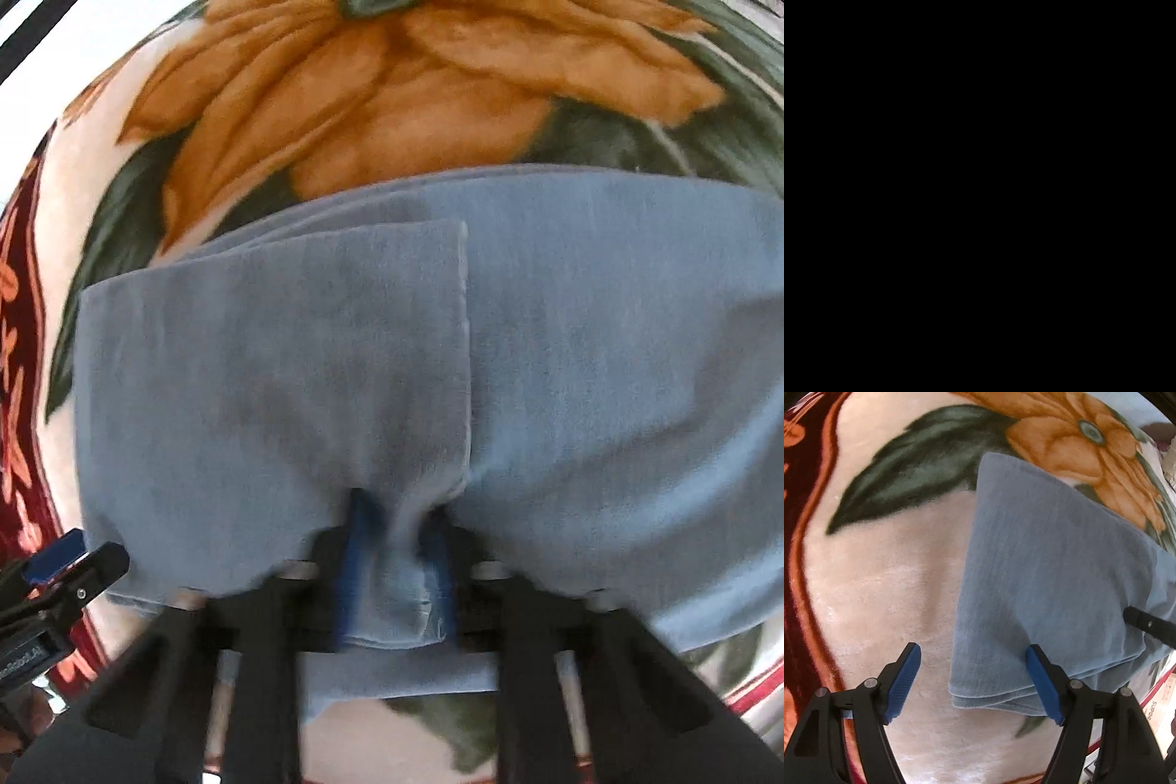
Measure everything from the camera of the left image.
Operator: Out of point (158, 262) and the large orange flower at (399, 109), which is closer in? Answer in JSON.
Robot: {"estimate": "large orange flower at (399, 109)"}
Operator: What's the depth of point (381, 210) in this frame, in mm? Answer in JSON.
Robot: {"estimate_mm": 113}
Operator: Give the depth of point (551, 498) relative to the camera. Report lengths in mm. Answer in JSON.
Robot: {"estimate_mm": 95}
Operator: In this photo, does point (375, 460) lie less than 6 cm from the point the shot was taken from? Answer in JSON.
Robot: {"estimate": false}
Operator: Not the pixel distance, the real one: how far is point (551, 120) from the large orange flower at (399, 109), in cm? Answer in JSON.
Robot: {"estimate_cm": 7.1}
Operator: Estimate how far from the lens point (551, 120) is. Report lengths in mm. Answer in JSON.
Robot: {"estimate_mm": 111}
